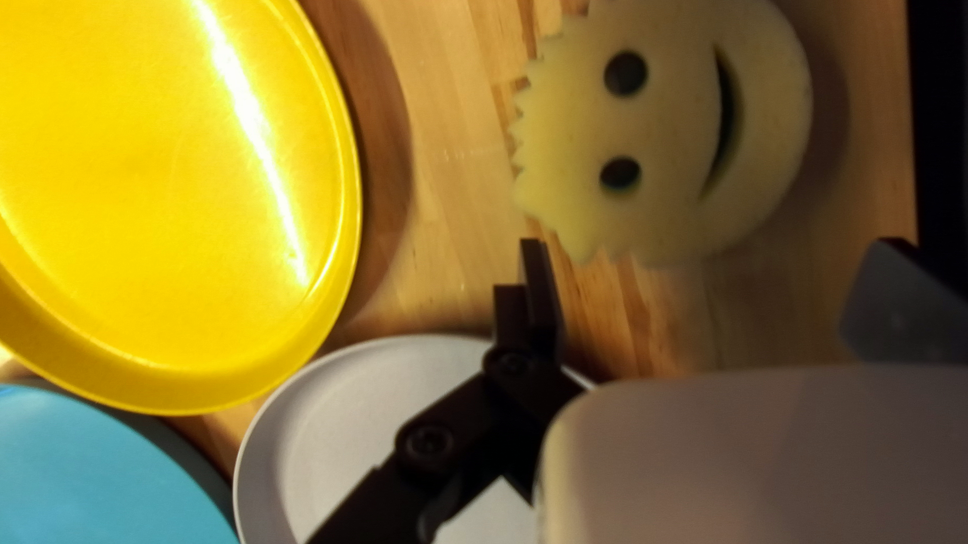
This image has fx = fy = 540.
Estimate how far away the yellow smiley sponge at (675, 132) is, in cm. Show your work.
Actual size ≈ 9.7 cm
Opposite edges: (511, 132), (808, 132)
Size in the image = 808 − 511 = 297 px
Depth = focal length × actual size / size in the image = 540 × 9.7 / 297 = 17.6 cm
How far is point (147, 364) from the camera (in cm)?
29.6
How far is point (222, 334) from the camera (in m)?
0.284
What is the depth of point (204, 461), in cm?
31.3
